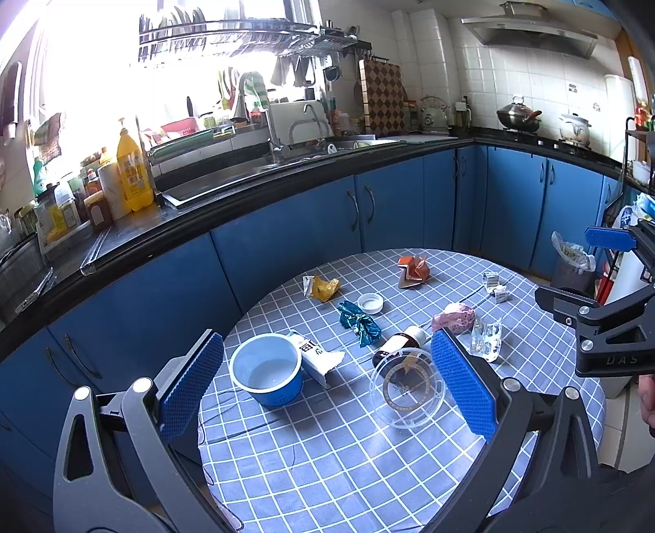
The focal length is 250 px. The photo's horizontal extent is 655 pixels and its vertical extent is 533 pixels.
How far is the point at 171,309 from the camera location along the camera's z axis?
0.383 meters

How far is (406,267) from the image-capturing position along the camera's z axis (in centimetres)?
41.5

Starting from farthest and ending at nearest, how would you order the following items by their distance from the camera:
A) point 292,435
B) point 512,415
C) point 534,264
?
point 534,264 → point 292,435 → point 512,415

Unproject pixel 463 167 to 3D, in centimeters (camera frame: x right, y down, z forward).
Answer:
(69.1, -49.2, 107.3)

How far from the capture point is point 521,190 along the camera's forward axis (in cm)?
105.8

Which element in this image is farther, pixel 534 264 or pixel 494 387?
pixel 534 264

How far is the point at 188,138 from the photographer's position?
603 mm

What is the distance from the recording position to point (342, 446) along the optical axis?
0.212 meters

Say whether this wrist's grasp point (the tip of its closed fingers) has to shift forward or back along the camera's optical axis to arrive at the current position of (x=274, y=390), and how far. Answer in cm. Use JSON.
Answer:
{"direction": "forward", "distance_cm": 10.1}

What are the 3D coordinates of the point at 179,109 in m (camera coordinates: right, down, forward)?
(-0.552, -0.587, 0.703)

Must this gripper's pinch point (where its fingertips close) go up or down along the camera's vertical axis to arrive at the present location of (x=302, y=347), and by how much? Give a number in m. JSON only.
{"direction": "down", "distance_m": 0.066}

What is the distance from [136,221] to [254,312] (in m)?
0.337

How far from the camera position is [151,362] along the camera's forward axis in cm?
36.8

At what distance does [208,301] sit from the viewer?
17.06 inches

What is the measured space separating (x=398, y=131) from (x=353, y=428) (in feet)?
4.642

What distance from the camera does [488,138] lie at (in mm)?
1101

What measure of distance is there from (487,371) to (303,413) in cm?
23.8

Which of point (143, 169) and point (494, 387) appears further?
point (143, 169)

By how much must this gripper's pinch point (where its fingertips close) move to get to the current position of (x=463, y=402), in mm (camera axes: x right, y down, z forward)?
(51, 16, -57)

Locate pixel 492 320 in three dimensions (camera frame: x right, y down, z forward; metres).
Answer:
(0.252, 0.084, 0.318)

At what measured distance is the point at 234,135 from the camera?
71.1cm

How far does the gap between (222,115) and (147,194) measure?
436 millimetres

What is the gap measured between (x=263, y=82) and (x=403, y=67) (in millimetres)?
1231

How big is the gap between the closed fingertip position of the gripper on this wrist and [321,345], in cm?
22.4

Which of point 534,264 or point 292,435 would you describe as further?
point 534,264

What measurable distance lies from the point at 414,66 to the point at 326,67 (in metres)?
0.908

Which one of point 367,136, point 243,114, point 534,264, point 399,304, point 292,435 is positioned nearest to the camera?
point 292,435
